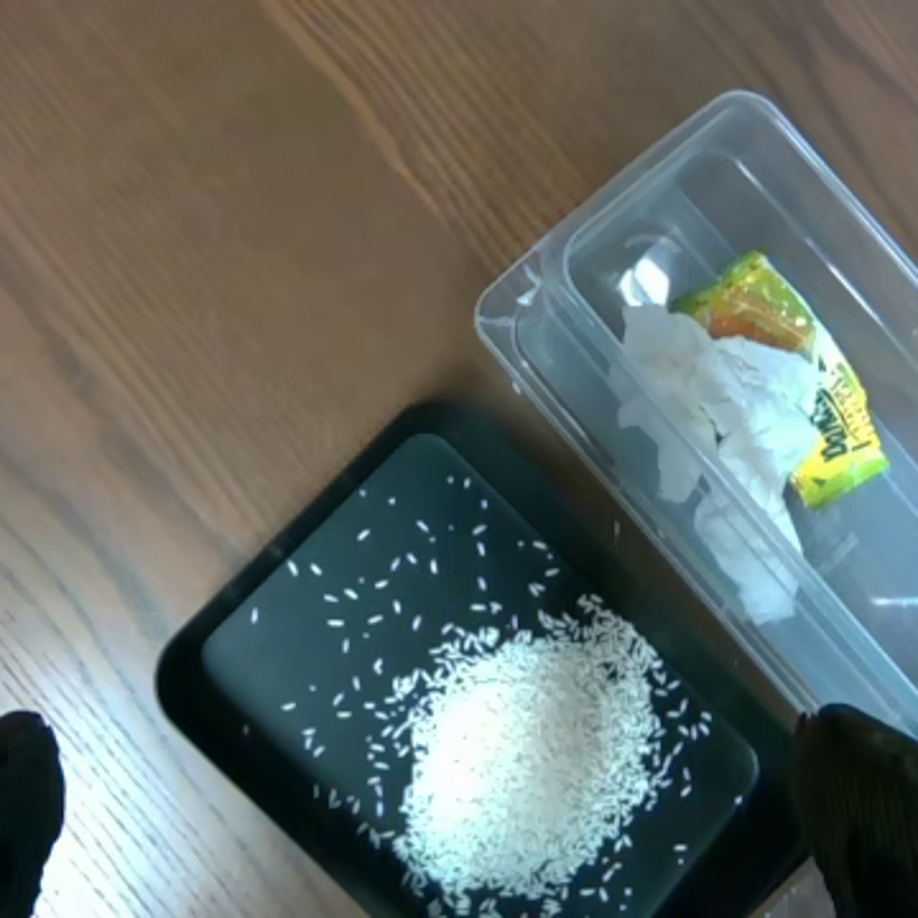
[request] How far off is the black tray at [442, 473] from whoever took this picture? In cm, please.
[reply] 41.2
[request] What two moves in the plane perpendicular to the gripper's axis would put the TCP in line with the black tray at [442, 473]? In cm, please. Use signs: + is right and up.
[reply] [1.1, -11.5]
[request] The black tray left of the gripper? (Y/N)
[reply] N
